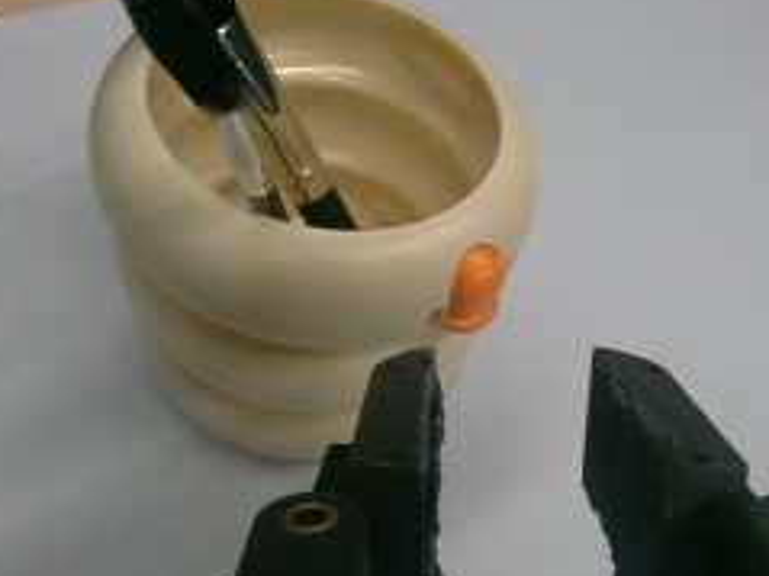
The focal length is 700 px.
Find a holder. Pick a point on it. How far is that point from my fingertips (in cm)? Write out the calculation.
Where the fingertips would meet: at (513, 410), depth ≈ 11.4 cm
Holder: at (304, 252), depth ≈ 13.7 cm
Forward = object depth − fingertip depth = 13.7 − 11.4 = 2.3 cm
Right of the fingertips ≈ -3.9 cm
Down from the fingertips ≈ -2.9 cm
Total distance = √(forward² + right² + down²) = √(2.3² + (-3.9)² + (-2.9)²) = 5.4 cm
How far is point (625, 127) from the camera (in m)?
0.332
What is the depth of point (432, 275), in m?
0.145
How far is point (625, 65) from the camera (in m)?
0.355
